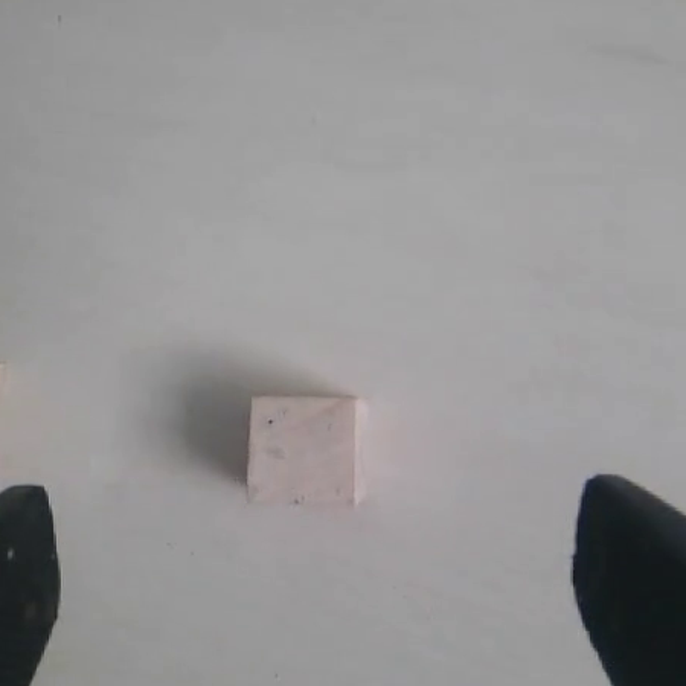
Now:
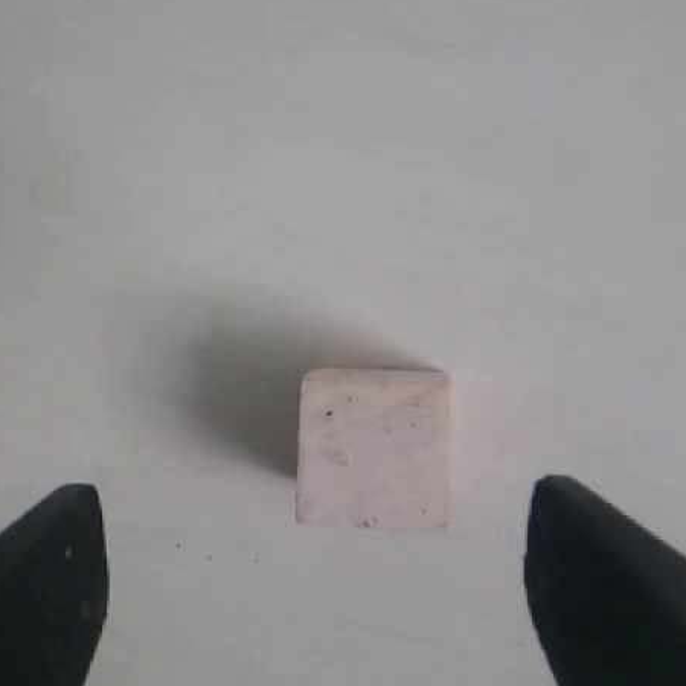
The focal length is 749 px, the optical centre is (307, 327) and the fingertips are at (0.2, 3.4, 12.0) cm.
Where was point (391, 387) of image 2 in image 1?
[315, 402]
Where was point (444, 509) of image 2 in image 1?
[351, 488]
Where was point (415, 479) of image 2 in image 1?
[331, 467]
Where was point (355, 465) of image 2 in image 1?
[289, 458]
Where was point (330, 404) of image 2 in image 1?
[271, 415]
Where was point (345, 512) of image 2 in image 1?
[281, 493]
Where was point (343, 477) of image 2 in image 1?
[280, 467]
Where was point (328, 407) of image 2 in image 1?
[270, 417]
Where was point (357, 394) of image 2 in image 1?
[290, 406]
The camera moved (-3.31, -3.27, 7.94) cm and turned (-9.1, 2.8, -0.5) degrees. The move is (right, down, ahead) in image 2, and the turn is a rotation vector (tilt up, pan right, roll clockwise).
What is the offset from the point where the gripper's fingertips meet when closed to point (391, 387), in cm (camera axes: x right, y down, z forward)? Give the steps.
Same point in image 1: (315, 402)
Lens distortion: small
Without the rotation = (315, 402) rotated by (9.1, -2.8, 0.5) degrees = (278, 283)
Parallax in x = 278 - 391 = -113 px
Pixels from centre = 278 - 307 = -29 px
Depth = (focal length · move right - pixels from centre · move ahead) / parallax = (749 · (-3.31) - (-29) · 7.94) / (-113) = (-2479.19 - (-230.26)) / (-113) = -2248.93 / (-113) = 19.9 cm
Right of the camera = (x - centre x) · depth / focal length = (391 - 307) · 19.9 / 749 = 2.2 cm
Down from the camera = (y - centre y) · depth / focal length = (387 - 327) · 19.9 / 749 = 1.6 cm
Offset = (right, down, depth) - fingertips = (2.2, 1.6, 19.9) - (0.2, 3.4, 12.0) = (2.0, -1.8, 7.9) cm
Would closing now pinch that exact spot? no
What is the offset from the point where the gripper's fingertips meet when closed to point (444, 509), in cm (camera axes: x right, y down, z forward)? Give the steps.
Same point in image 1: (351, 488)
Lens distortion: small
Without the rotation = (351, 488) rotated by (9.1, -2.8, 0.5) degrees = (313, 367)
Parallax in y = 367 - 509 = -142 px
Pixels from centre = 367 - 327 = 40 px
Depth = (focal length · move down - pixels from centre · move ahead) / parallax = (749 · (-3.27) - 40 · 7.94) / (-142) = (-2449.23 - 317.6) / (-142) = -2766.83 / (-142) = 19.5 cm
Right of the camera = (x - centre x) · depth / focal length = (444 - 307) · 19.5 / 749 = 3.6 cm
Down from the camera = (y - centre y) · depth / focal length = (509 - 327) · 19.5 / 749 = 4.7 cm
Offset = (right, down, depth) - fingertips = (3.6, 4.7, 19.5) - (0.2, 3.4, 12.0) = (3.4, 1.3, 7.5) cm
Would closing now pinch that exact spot? no
